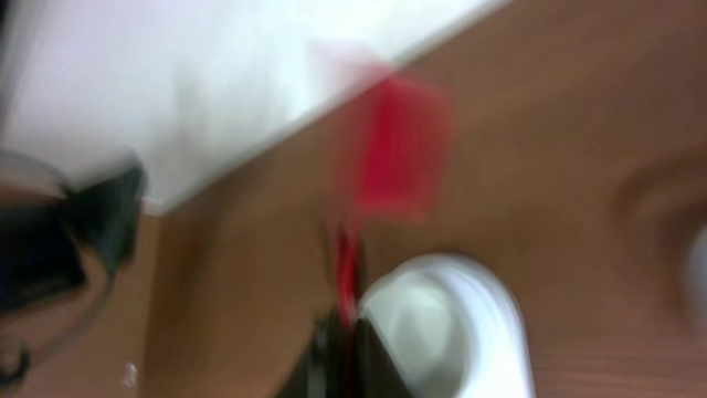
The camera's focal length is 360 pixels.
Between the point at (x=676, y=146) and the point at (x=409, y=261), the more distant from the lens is the point at (x=409, y=261).
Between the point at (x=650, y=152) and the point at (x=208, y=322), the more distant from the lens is the point at (x=208, y=322).
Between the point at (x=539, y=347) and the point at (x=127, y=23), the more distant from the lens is the point at (x=127, y=23).
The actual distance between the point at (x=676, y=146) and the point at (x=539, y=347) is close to 199 mm.
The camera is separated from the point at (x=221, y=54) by 499 mm.
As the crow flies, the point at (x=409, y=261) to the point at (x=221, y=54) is 379 mm.
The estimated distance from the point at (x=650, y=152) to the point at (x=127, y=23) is 575 mm.
